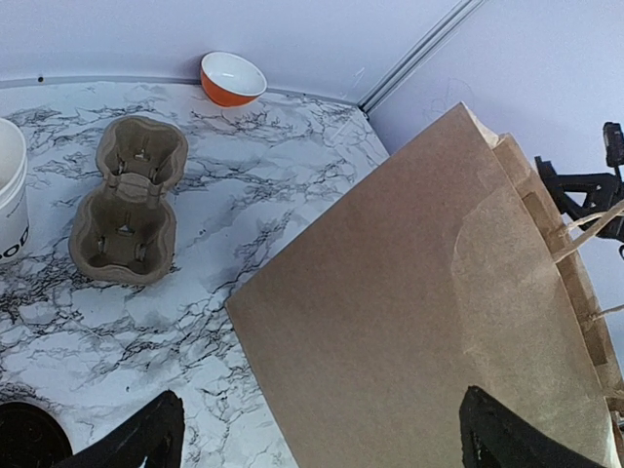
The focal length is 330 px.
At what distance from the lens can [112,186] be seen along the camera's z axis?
11.59 inches

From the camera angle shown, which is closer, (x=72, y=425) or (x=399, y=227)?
(x=399, y=227)

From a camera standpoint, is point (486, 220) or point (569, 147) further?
point (569, 147)

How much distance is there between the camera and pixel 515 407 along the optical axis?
14.0 centimetres

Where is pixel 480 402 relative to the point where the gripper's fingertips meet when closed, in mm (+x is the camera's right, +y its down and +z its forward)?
(46, -6, -13)

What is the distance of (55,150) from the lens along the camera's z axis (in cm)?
30.5

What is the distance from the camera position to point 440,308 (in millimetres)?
170

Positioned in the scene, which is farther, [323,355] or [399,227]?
[323,355]

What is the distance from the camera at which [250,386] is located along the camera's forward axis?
32.6 centimetres

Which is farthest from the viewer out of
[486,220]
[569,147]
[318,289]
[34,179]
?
[569,147]

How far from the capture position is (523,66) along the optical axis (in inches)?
21.50

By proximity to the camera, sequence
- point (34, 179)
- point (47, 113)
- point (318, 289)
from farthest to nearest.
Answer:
point (47, 113), point (34, 179), point (318, 289)

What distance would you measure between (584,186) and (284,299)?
0.35 meters

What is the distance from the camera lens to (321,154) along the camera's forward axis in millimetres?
599

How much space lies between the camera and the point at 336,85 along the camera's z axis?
72.9cm

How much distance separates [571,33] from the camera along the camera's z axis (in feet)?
1.46

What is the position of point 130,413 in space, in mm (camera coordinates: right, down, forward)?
(-175, 161, 243)

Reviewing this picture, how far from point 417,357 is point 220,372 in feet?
0.72

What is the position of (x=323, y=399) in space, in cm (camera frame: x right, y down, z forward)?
(0.4, 13.5, 25.8)

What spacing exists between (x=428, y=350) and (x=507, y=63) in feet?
2.27

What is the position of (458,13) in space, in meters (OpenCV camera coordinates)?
(0.329, -0.532, 0.597)

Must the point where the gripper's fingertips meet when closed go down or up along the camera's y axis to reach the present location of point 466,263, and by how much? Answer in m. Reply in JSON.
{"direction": "up", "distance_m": 0.041}

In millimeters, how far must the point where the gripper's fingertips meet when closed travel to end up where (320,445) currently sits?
228

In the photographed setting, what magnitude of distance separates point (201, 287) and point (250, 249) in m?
0.09

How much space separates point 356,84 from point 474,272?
0.73 metres

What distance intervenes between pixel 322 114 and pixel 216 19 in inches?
12.23

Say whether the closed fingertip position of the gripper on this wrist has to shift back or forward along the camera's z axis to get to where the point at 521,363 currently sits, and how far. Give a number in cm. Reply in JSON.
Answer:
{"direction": "forward", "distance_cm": 4.6}
